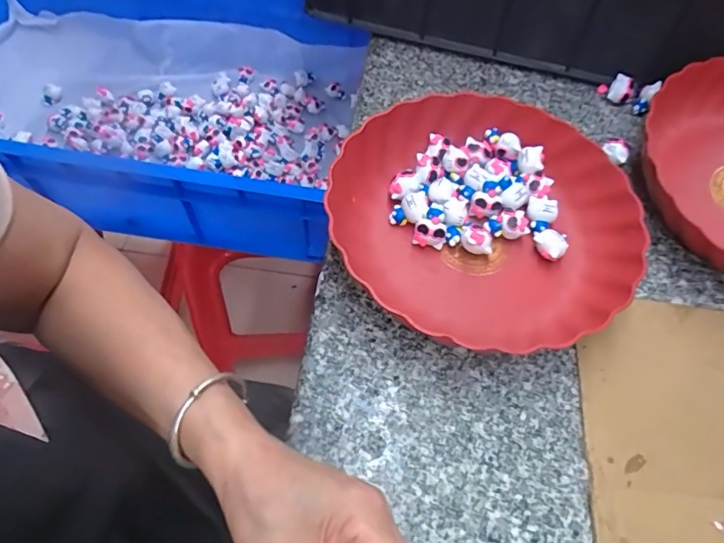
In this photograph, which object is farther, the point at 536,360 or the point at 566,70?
the point at 566,70

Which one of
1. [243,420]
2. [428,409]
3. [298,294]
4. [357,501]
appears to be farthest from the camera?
[298,294]

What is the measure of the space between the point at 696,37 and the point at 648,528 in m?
0.46

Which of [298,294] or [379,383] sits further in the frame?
[298,294]

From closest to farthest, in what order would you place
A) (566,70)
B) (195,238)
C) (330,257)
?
(330,257) < (566,70) < (195,238)

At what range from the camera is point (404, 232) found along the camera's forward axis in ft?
1.38

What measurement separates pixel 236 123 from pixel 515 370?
2.003ft

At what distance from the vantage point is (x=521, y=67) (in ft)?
1.79

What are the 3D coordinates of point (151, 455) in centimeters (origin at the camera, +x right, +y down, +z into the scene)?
(-15.2, 13.5, 36.0)

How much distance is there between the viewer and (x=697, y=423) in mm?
334

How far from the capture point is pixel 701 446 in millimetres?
326

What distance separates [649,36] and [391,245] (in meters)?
0.35

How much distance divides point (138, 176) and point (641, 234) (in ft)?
1.75

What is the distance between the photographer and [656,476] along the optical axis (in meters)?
0.32

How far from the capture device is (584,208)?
423 mm

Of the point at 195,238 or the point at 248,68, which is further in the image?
the point at 248,68

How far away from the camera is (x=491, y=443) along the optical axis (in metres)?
0.33

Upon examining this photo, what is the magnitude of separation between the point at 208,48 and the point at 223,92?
79 millimetres

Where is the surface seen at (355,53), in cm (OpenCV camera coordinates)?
(-0.7, -34.1, 80.9)

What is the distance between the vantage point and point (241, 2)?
83.7cm

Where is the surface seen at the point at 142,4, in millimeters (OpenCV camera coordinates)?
(-357, -435, 873)

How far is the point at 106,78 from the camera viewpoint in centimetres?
86.8
